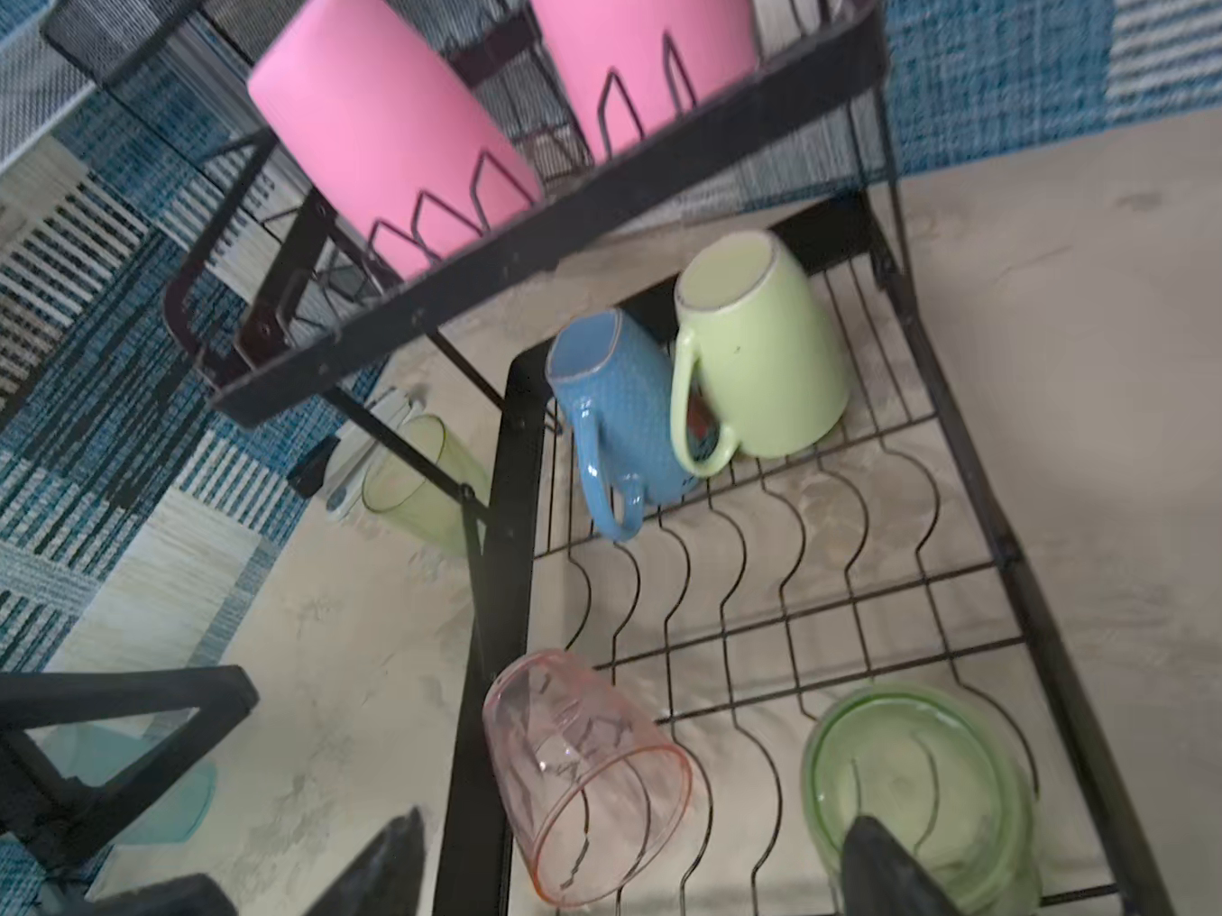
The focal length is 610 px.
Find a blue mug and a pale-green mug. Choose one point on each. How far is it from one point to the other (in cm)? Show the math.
Blue mug: at (609, 370), depth ≈ 33.8 cm
Pale-green mug: at (759, 344), depth ≈ 31.9 cm
Difference across the image ≈ 8.0 cm
Depth difference = 33.8 − 31.9 = 1.9 cm
Distance = √(difference across the image² + depth difference²) = √(8.0² + 1.9²) = 8.2 cm
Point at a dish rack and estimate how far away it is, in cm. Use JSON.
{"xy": [837, 570], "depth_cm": 33.9}
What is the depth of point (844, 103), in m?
0.164
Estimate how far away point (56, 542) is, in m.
0.591
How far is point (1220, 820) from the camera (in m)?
0.231
